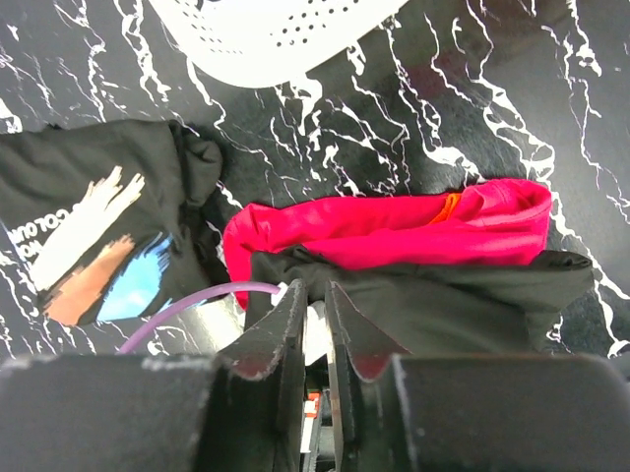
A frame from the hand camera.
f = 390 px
Compute the depth of the surface at (590,293) in camera coordinates. I'd say 33.6 cm.
Okay, the surface at (26,152) versus the surface at (576,100): which one's closer to the camera? the surface at (576,100)
Range to the surface at (309,114)? The surface at (309,114) sits about 35.8 cm away.
Give an estimate of the distance between the surface at (72,267) and the surface at (100,45). Roughly 23.2 cm in a straight line.
What is the distance between the camera and the surface at (72,267)? About 40.2 cm from the camera.
How much distance separates the camera from the surface at (100,45)? About 39.1 cm from the camera.
